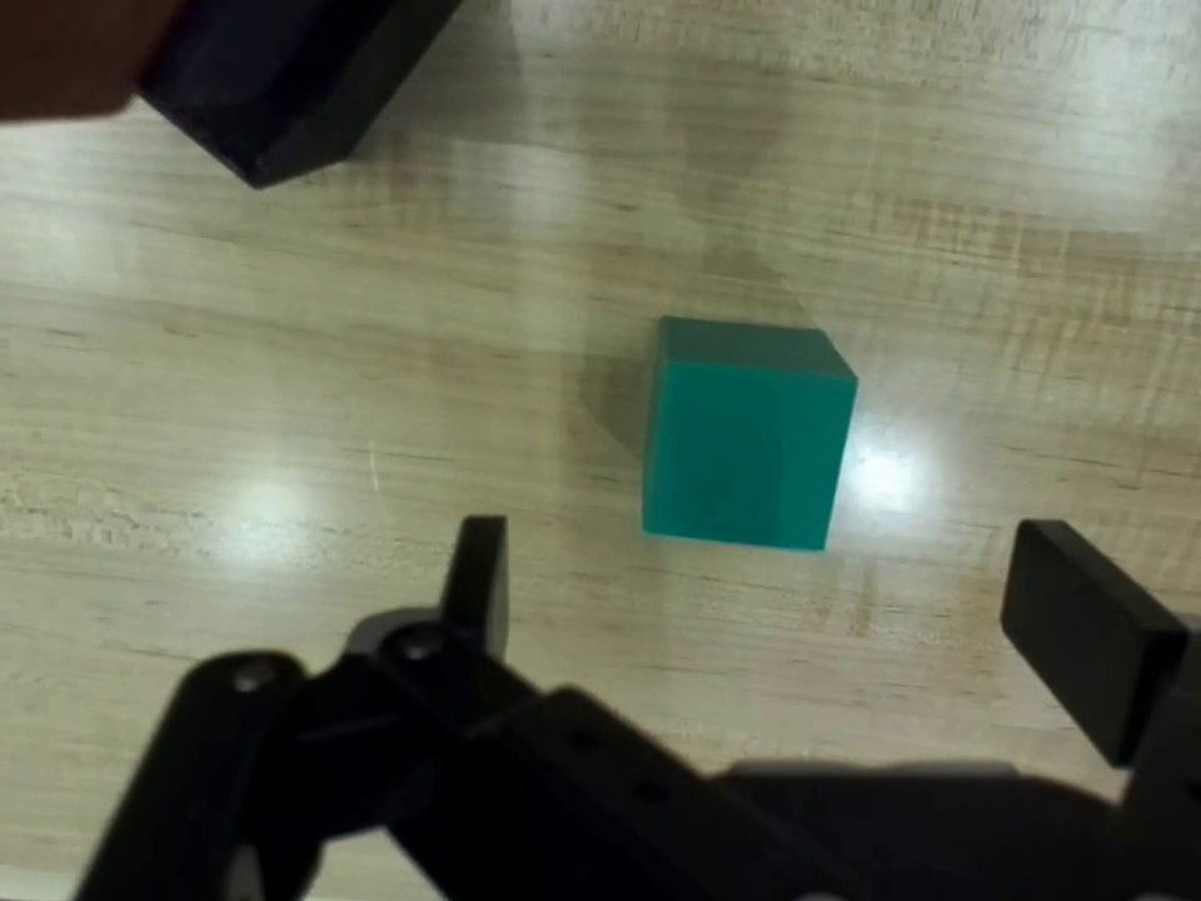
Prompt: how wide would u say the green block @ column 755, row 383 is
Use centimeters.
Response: I'd put it at 4.5 centimetres.

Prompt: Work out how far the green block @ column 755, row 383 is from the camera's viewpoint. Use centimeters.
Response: I'd say 20.9 centimetres.

